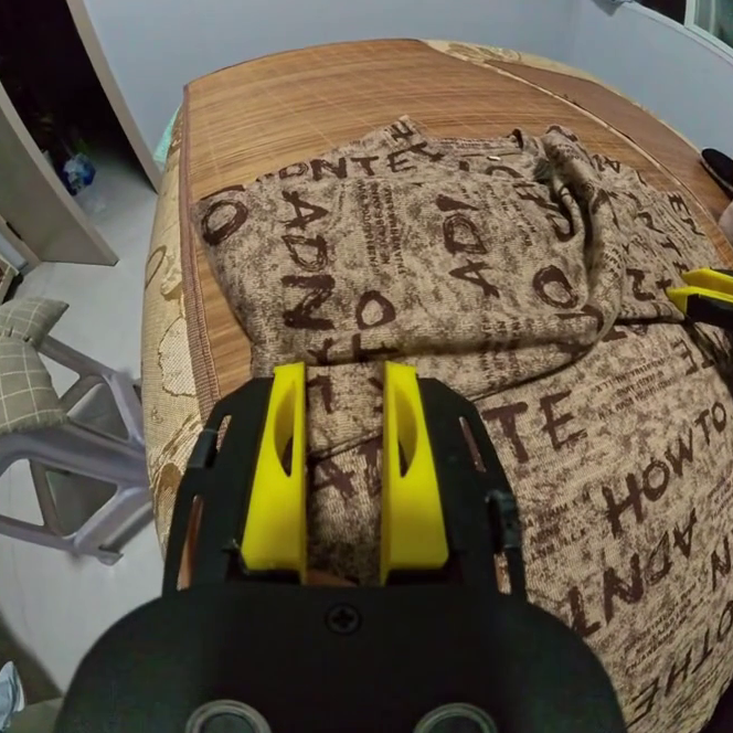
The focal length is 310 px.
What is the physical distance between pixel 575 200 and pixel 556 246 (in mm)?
77

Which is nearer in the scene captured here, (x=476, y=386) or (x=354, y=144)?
(x=476, y=386)

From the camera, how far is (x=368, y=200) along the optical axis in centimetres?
21.7

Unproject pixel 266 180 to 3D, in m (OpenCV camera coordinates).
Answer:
(-0.095, -0.185, 0.266)

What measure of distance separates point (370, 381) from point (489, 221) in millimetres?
177

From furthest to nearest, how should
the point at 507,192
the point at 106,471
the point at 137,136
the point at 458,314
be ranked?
the point at 137,136, the point at 106,471, the point at 507,192, the point at 458,314

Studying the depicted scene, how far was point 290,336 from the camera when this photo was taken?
18.8cm

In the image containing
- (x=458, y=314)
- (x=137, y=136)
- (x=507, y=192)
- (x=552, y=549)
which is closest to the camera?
(x=552, y=549)

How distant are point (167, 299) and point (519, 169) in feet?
1.36

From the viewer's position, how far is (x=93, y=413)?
726 millimetres

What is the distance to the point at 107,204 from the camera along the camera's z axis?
57.68 inches

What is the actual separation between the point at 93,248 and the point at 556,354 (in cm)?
173.8

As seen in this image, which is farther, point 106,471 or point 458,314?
point 106,471

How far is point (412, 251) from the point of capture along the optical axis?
0.22 metres

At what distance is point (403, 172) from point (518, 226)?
14.1cm

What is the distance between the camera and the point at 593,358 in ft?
0.66

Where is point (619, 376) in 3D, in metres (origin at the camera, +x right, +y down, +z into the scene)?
(0.194, 0.006, 0.194)

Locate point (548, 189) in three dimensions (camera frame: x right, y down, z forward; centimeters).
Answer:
(20.7, -19.8, 28.6)

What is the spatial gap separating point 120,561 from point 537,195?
1.17m

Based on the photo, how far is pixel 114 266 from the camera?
114.8cm

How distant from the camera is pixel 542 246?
0.756 feet

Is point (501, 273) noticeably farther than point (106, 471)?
No

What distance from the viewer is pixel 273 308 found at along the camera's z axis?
187mm
